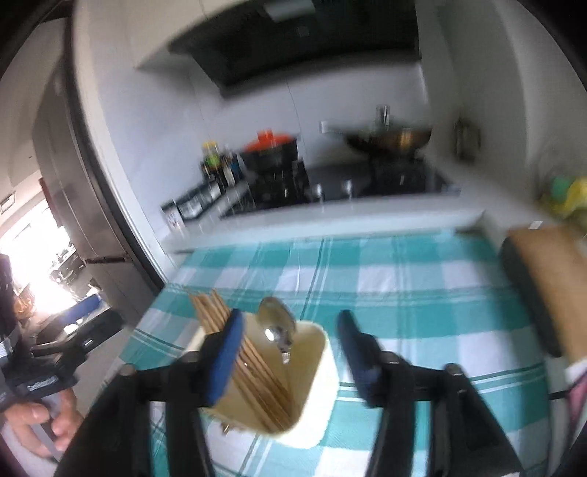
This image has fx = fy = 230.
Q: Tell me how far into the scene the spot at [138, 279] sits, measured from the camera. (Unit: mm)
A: 869
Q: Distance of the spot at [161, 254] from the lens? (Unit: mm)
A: 755
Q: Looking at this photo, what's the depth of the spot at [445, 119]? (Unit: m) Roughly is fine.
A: 0.69
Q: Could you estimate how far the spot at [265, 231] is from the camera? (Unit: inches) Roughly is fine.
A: 24
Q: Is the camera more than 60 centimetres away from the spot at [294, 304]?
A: no
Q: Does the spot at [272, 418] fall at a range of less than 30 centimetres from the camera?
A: yes
